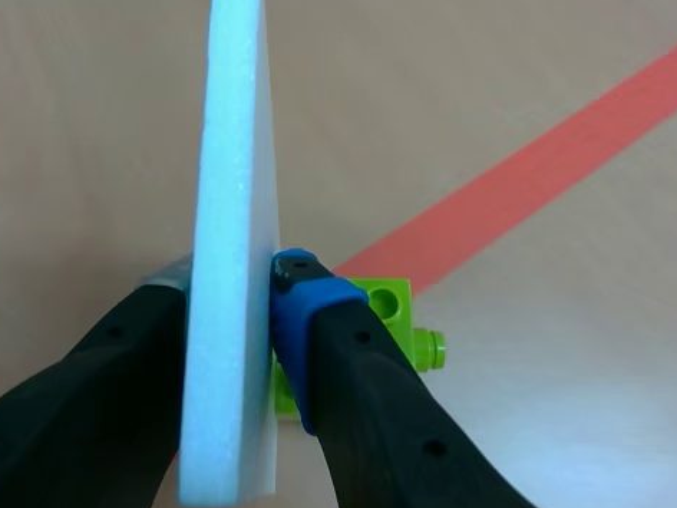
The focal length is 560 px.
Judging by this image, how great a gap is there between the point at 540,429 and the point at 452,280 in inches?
1.95

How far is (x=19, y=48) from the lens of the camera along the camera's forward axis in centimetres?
18.3

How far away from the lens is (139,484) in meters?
0.090

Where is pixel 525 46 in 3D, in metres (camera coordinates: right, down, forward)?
(0.070, -0.078, 0.215)

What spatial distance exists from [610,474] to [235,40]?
15.4 cm

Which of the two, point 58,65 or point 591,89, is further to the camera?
point 591,89

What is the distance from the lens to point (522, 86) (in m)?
0.207

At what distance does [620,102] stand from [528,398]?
11.9cm

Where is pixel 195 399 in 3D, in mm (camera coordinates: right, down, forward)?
(-17, 17, 66)

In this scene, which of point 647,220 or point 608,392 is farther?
point 647,220

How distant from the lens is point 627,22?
0.227m

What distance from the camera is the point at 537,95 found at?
0.207m

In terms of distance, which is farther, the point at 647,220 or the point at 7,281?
the point at 647,220

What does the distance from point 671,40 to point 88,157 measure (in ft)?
0.735

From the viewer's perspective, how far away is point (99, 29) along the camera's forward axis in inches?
7.48

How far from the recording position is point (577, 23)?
22.3 cm

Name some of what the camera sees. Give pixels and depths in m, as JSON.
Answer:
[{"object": "card", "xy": [228, 204], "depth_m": 0.075}]

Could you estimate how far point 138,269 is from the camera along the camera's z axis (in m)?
0.161
